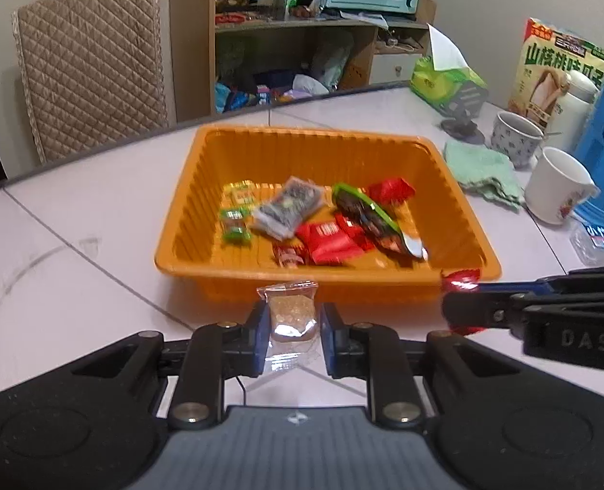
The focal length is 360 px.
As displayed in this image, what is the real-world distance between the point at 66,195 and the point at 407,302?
41.1 cm

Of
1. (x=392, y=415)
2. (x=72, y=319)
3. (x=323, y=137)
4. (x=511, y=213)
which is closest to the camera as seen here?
(x=392, y=415)

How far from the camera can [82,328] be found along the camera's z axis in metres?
0.265

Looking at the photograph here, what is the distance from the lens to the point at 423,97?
66.7cm

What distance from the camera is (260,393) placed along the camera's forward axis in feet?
0.829

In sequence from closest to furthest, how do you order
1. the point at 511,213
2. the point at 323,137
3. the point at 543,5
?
the point at 323,137
the point at 511,213
the point at 543,5

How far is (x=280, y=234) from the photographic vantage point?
0.342 meters

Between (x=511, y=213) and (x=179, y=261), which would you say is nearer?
(x=179, y=261)

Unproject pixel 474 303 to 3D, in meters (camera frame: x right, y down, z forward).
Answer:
(0.082, 0.029, 0.155)

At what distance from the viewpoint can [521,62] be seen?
52.1 centimetres

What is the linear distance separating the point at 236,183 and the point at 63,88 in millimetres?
788

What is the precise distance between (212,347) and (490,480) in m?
0.072

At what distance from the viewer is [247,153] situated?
39.4 centimetres

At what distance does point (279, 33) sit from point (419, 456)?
1515 mm

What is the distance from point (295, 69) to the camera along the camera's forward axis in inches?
52.40

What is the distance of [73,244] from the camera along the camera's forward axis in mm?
327

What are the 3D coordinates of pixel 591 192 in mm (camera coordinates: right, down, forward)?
(453, -72, 422)

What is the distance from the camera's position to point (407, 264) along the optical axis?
1.150ft

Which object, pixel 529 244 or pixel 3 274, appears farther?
pixel 529 244

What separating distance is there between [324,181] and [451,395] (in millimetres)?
366

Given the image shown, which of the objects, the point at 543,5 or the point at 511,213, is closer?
the point at 511,213

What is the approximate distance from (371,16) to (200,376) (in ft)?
4.268

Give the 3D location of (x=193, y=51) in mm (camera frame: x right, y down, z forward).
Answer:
(-322, -570, 919)
